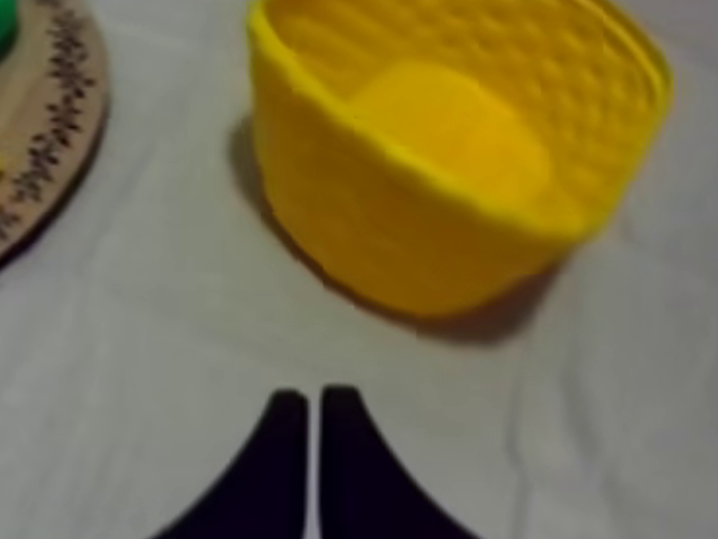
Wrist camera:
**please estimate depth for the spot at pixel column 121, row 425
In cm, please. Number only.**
30.0

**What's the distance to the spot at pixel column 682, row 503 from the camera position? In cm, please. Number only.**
35.5

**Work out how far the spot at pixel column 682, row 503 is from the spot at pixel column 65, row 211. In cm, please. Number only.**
34.5

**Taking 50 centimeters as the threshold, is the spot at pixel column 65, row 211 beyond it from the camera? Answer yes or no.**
No

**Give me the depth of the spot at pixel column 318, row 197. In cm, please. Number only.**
32.5

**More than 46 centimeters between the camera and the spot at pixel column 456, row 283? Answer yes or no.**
No

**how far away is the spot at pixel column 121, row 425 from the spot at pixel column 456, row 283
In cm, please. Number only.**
15.6

